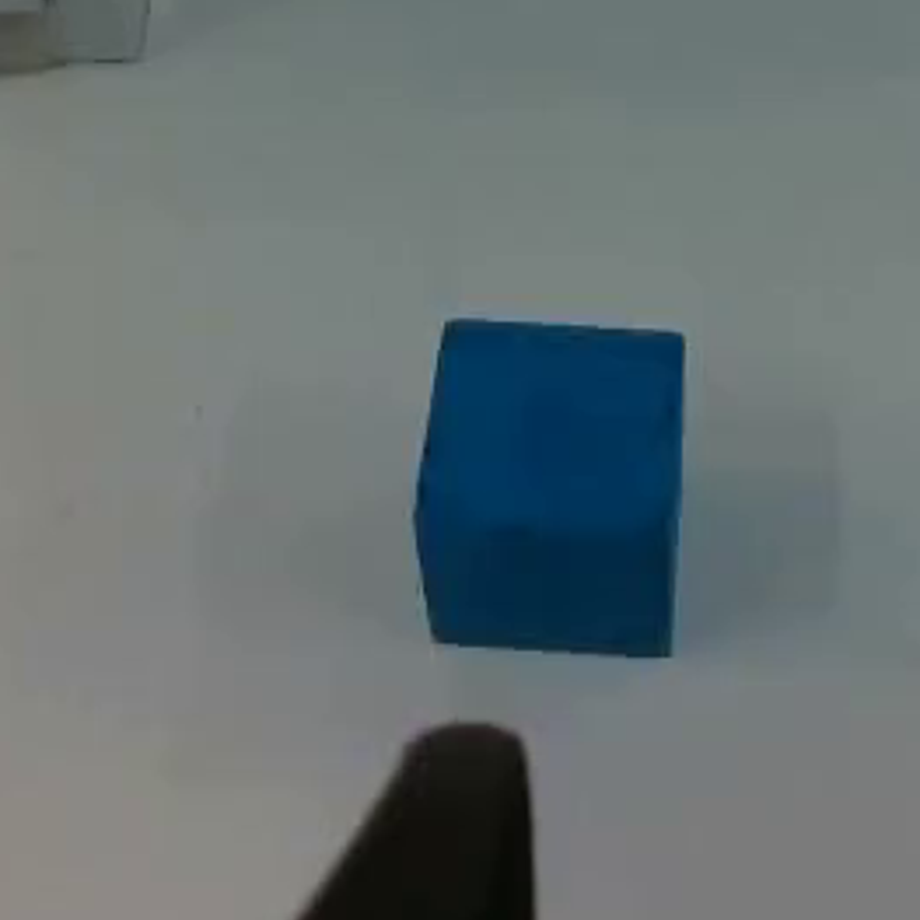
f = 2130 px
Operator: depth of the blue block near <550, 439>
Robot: 415 millimeters
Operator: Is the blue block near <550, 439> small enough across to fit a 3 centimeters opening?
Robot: nope
